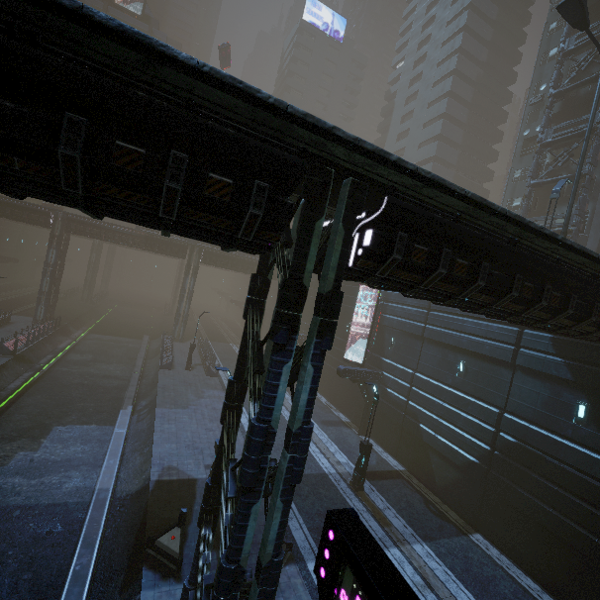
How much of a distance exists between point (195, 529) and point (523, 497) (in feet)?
44.9

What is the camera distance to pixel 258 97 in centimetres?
441

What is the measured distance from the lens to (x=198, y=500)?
13367 millimetres

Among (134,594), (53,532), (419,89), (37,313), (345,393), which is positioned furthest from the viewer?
(419,89)

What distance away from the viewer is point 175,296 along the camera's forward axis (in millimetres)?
57061

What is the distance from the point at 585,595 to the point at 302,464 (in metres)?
13.4

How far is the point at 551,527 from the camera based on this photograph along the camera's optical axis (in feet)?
40.9

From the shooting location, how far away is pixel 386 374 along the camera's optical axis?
2288 cm

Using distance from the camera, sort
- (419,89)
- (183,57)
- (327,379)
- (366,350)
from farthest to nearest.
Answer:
(419,89) → (327,379) → (366,350) → (183,57)

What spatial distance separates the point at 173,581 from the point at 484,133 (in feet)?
192

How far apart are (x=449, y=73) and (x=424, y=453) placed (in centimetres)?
4993

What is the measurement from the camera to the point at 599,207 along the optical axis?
78.9 feet

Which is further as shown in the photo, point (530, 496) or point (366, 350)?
point (366, 350)

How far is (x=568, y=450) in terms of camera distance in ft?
40.8

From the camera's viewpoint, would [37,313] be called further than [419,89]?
No

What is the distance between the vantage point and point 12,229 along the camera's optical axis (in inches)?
2062

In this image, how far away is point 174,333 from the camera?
38.8 metres

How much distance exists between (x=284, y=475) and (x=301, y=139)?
669 cm

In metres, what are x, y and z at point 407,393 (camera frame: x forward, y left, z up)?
(20.75, -7.09, -6.18)

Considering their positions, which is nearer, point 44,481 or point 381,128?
point 44,481

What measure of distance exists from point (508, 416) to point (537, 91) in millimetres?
34542

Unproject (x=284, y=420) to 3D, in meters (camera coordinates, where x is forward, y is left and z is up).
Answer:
(23.21, 1.11, -8.82)

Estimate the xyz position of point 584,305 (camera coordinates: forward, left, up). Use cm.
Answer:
(975, -892, -18)
